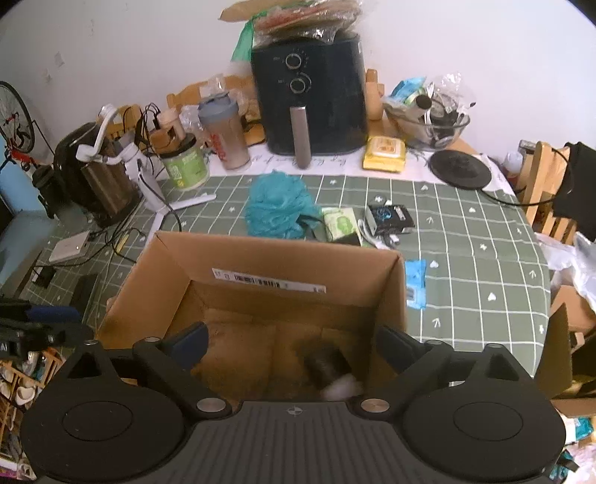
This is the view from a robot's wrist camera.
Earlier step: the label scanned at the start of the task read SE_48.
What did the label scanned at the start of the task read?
SE_48
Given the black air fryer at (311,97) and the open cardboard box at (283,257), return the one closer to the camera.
The open cardboard box.
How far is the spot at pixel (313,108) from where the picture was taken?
Around 529 mm.
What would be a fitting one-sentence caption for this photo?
A robot gripper reaches over an open cardboard box on a cluttered table with a checked cloth.
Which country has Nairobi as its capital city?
Kenya
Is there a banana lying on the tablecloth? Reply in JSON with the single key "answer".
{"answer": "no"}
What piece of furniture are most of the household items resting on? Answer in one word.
Table
